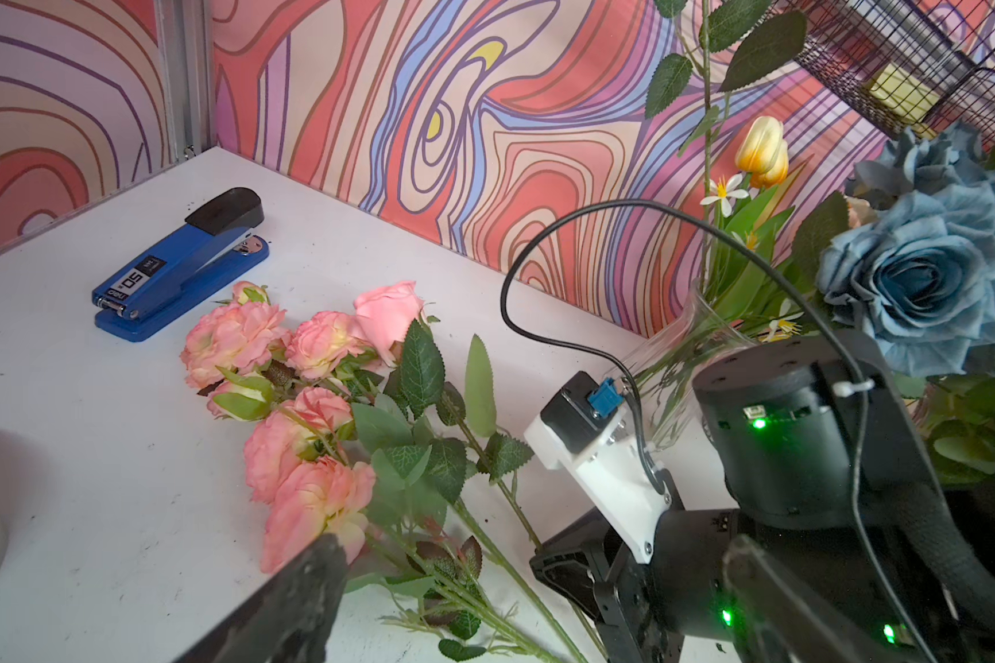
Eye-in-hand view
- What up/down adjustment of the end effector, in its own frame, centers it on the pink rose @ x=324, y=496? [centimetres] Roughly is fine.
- The up/down move of the end effector in its own frame that lines it up with the pink rose @ x=324, y=496 is 9 cm down.
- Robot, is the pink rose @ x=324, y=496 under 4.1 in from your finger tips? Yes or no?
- no
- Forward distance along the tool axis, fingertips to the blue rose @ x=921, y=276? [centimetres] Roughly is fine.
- It's 12 cm.
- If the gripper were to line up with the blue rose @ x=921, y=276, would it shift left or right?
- That's right.
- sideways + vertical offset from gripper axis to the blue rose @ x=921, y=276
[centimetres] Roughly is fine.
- Go 20 cm to the right and 3 cm up.
